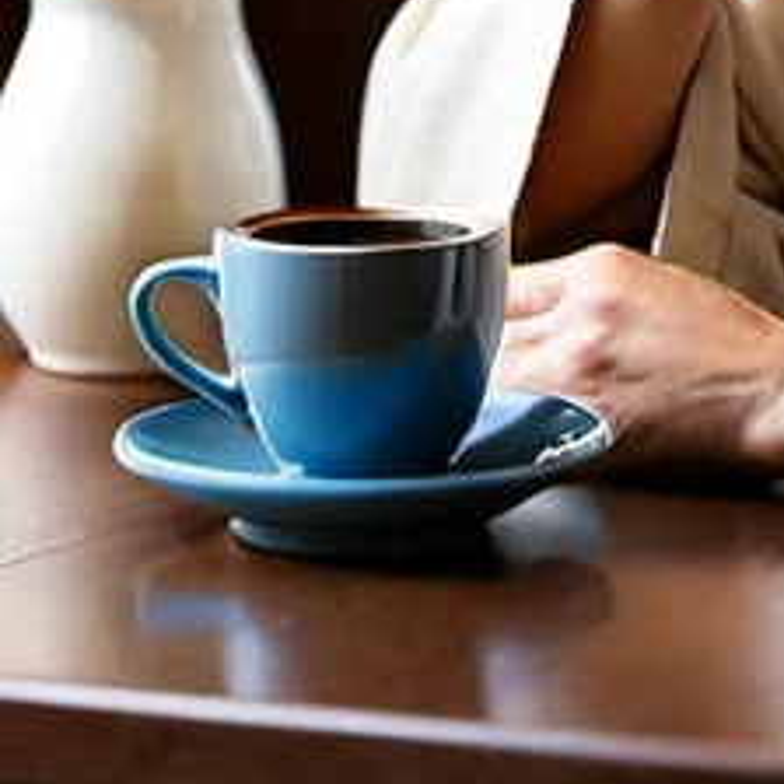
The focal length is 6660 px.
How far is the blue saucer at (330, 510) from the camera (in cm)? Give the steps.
Edges: (114, 454), (608, 448)
True span ≈ 14.4 cm
Apparent span = √((608 − 114)² + (454 − 448)²) = 494 px
Depth = focal length × true span / apparent span = 6660 × 14.4 / 494 = 194.1 cm
